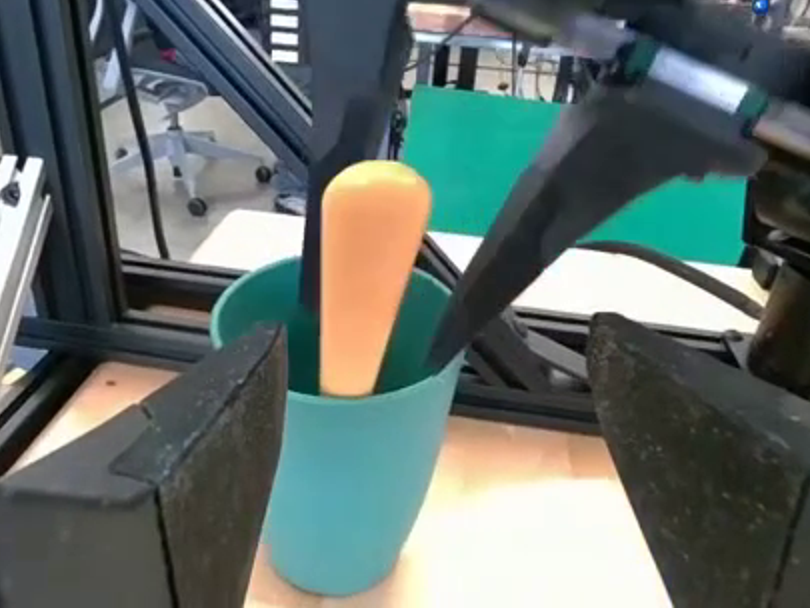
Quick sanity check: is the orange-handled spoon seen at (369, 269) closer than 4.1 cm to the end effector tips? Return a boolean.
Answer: True
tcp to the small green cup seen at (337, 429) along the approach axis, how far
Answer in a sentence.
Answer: Along the tool axis, the small green cup seen at (337, 429) sits beyond the tool tip by 2.0 in.
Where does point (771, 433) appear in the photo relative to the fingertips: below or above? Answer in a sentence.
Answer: Point (771, 433) appears below the fingertips in the photo.
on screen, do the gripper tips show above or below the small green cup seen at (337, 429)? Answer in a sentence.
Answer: In the image, the gripper tips are above the small green cup seen at (337, 429).
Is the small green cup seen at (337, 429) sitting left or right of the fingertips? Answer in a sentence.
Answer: Measured against the claw, the small green cup seen at (337, 429) lies left.
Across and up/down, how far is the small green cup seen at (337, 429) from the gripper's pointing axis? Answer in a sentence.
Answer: In gripper coordinates, pointing the fingers straight at the small green cup seen at (337, 429) calls for a shift of 0.7 in to the left and 2.0 in down.
